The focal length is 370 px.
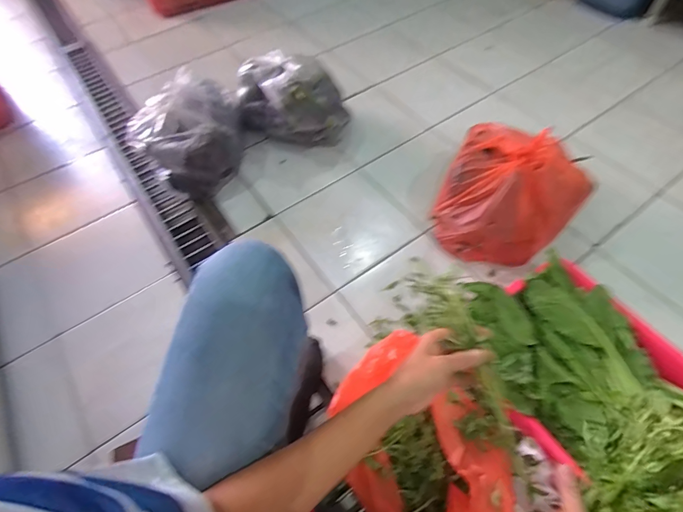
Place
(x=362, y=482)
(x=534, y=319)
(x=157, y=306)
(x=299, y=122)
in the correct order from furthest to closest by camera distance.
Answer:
(x=299, y=122), (x=157, y=306), (x=534, y=319), (x=362, y=482)

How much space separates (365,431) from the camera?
1.300 feet

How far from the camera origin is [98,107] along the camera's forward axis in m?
1.53

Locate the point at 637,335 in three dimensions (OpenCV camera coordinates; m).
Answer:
(0.564, 0.152, 0.712)

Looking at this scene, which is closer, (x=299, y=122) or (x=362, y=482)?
(x=362, y=482)

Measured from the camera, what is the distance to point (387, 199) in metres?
1.08

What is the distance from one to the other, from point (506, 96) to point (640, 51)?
623mm

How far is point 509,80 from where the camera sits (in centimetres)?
142.8

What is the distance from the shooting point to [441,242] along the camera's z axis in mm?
947

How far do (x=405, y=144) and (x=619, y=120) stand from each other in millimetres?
650

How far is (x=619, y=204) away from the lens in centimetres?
104.8

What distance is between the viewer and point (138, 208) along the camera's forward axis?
1131 mm

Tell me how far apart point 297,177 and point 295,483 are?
2.971 ft

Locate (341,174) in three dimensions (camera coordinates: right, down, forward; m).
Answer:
(0.001, -0.251, 1.149)

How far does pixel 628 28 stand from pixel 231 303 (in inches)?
79.29

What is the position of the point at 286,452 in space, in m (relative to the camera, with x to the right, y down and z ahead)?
(-0.058, 0.206, 0.390)

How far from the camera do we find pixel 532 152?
0.83m

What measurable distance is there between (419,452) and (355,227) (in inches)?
23.24

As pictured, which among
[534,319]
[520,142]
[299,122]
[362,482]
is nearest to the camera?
[362,482]

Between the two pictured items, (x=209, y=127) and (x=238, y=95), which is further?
(x=238, y=95)

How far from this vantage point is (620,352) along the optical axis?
703mm

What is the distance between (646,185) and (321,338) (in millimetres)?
1009

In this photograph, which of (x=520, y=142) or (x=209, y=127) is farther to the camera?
(x=209, y=127)
